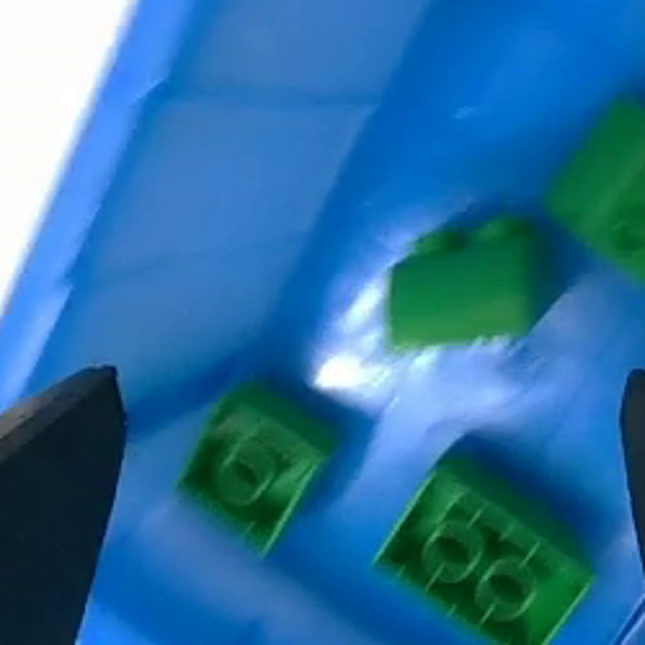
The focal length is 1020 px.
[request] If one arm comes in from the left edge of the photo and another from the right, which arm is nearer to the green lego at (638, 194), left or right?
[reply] right
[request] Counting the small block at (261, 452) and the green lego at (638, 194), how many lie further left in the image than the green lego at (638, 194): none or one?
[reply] one
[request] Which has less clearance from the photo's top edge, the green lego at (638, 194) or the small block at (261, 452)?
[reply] the green lego
